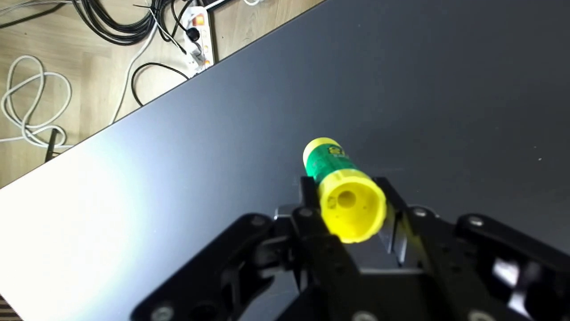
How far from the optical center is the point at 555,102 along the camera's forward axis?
28.9cm

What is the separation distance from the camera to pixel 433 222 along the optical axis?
121 millimetres

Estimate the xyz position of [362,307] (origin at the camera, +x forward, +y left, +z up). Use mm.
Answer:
(72, -17, -32)

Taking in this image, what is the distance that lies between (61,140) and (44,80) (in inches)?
7.95

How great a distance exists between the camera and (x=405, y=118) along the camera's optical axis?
30.1 cm

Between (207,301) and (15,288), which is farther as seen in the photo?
(15,288)

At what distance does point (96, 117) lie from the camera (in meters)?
1.10

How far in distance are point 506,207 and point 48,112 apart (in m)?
1.30

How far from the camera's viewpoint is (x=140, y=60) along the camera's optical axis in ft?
3.40

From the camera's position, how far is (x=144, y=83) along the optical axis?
3.477 ft

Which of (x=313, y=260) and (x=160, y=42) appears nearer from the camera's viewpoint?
(x=313, y=260)

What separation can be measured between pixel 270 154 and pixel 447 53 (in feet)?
0.59

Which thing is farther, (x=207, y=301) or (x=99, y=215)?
(x=99, y=215)

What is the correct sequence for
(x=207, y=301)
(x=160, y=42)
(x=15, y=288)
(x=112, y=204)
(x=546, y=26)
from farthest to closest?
(x=160, y=42) > (x=15, y=288) > (x=112, y=204) > (x=546, y=26) > (x=207, y=301)

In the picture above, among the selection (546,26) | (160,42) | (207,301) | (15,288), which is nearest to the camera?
(207,301)

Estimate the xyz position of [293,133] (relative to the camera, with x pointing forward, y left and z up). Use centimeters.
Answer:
(31.1, -0.6, 2.8)

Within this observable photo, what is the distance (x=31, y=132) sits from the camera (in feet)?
3.69

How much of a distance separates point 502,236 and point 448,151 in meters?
0.21

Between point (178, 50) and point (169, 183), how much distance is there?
0.81 m

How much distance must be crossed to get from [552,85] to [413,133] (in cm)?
12.2

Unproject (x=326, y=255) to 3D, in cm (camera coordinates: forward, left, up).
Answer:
(9.4, -1.2, -2.7)

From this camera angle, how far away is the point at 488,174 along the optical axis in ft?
1.02

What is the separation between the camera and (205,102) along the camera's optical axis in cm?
30.7
